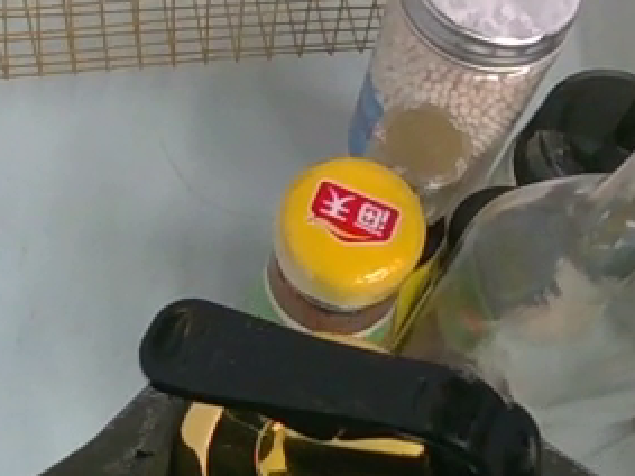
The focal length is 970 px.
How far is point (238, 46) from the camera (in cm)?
44.8
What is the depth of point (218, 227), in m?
0.414
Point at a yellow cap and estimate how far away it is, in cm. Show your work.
Position in the image: (353, 225)
Edges: (326, 303), (373, 162)
Span in pixels = √((373 − 326)² + (303 − 162)²) = 149 px
Physical span ≈ 3.3 cm
Depth = focal length × physical span ÷ span in pixels = 970 × 3.3 ÷ 149 = 21.5 cm
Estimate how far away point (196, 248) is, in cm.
40.9
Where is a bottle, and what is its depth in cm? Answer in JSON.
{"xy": [571, 308], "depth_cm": 20.2}
